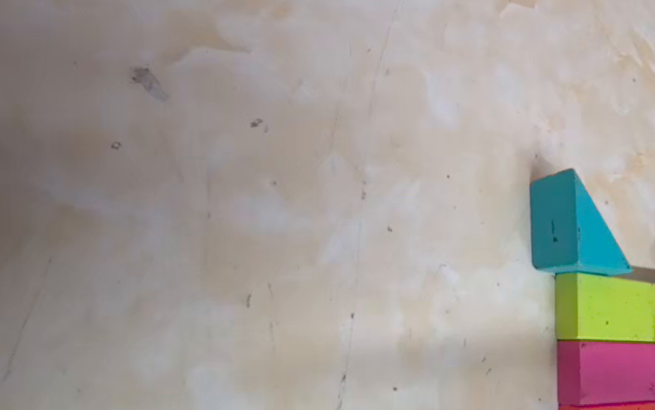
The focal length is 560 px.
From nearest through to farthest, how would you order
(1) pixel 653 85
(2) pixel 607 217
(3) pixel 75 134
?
(3) pixel 75 134 → (2) pixel 607 217 → (1) pixel 653 85

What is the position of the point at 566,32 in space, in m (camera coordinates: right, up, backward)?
(0.127, 0.088, -0.285)

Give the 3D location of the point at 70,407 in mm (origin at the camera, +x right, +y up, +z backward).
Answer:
(-64, -52, -176)

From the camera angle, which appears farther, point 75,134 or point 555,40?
point 555,40

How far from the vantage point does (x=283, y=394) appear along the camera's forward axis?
0.196 meters

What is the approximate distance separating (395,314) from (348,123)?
71mm

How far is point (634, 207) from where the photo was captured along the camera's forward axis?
0.940 feet

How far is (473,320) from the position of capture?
0.231 m

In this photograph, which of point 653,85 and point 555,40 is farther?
point 653,85

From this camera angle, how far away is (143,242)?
19.0 centimetres

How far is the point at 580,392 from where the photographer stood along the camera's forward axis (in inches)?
9.01

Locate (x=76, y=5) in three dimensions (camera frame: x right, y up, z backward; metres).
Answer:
(-0.067, 0.052, -0.196)

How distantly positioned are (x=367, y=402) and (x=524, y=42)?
17.8 cm

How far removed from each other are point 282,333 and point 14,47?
0.103m

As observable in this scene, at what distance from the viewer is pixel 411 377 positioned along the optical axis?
21.5 centimetres

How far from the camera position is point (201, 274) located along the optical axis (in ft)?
0.637

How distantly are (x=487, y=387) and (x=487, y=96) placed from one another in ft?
0.405

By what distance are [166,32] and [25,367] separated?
0.099 metres

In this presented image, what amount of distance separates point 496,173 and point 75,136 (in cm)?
15.5

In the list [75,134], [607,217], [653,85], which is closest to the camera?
[75,134]

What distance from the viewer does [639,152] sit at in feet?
0.971

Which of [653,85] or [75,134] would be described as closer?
[75,134]

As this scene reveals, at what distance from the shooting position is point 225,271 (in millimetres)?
197
